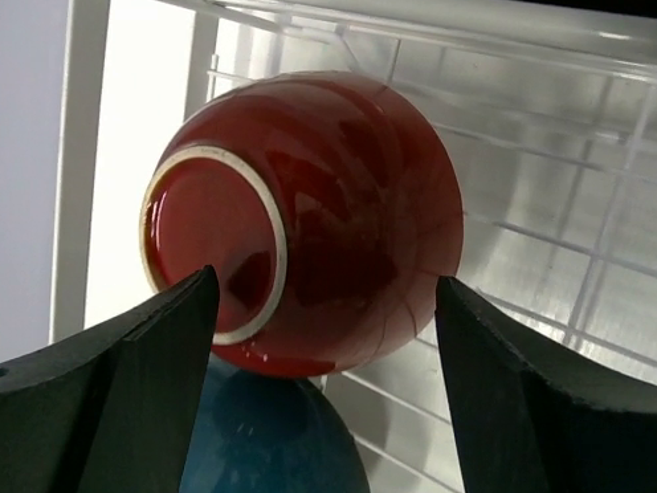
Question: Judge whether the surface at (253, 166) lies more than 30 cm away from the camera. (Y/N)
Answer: N

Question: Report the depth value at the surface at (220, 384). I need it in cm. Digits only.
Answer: 21.7

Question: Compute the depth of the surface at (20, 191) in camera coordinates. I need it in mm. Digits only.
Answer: 345

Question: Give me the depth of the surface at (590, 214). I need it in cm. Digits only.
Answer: 19.7

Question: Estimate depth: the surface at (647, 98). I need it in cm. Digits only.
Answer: 17.9

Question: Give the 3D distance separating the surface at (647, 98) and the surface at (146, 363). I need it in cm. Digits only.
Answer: 18.5

